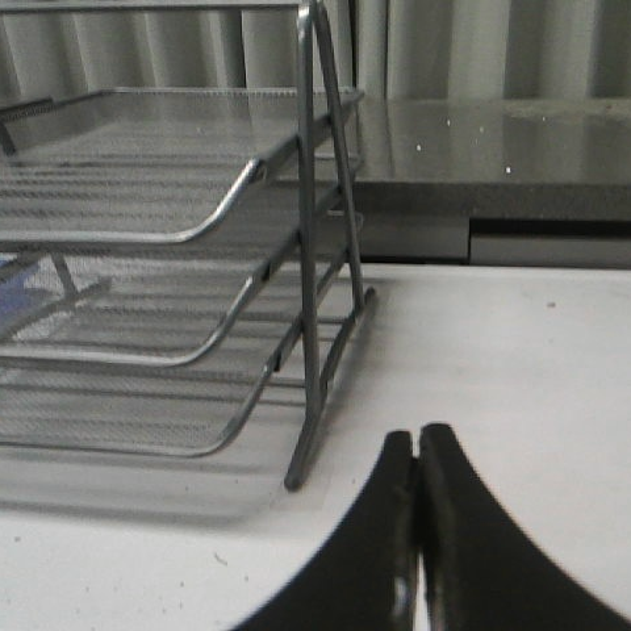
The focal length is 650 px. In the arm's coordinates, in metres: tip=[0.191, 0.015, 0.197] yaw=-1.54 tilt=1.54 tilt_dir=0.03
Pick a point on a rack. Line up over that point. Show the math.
Rack: pixel (134, 250)
Going straight down, the gripper lands: below the picture
Gap right in the picture ≈ -0.142 m
Gap up in the picture ≈ 0.213 m
Picture right, in the arm's axes = (cos(yaw), sin(yaw)) = (cos(-1.54), sin(-1.54)) = (0.031, -1.000)
Picture up, in the arm's axes = (-sin(yaw), cos(yaw)) = (1.000, 0.031)
Move = gap right × picture right + gap up × picture up = -0.142 × (0.031, -1.000) + 0.213 × (1.000, 0.031) = (0.209, 0.149) m
Goal = tip + move = (0.191, 0.015) + (0.209, 0.149) = (0.400, 0.164) m
Distance to move = √(0.209² + 0.149²) = 0.257 m
Lined up before the move (within 0.02 m)? 0.257 ≥ 0.02, so no
